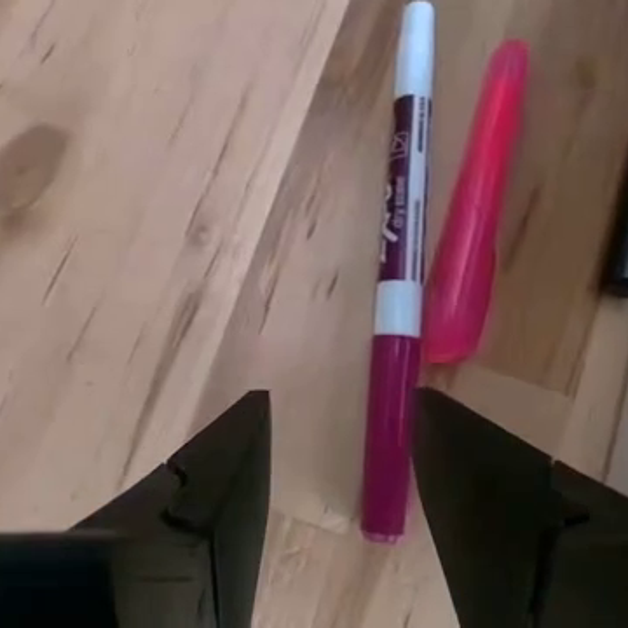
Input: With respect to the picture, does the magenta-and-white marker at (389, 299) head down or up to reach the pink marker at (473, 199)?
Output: up
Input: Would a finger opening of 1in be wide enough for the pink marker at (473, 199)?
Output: yes
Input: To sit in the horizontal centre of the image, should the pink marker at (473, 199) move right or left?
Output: left
